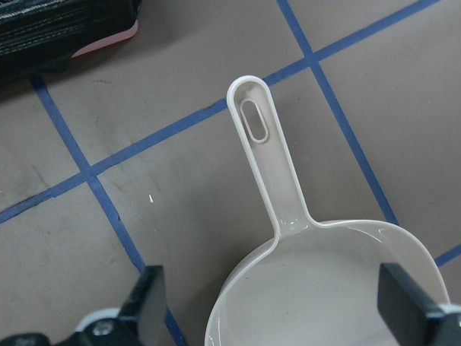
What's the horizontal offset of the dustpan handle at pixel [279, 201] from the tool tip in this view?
right 0.7 in

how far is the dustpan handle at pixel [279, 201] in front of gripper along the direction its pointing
roughly 7.2 in

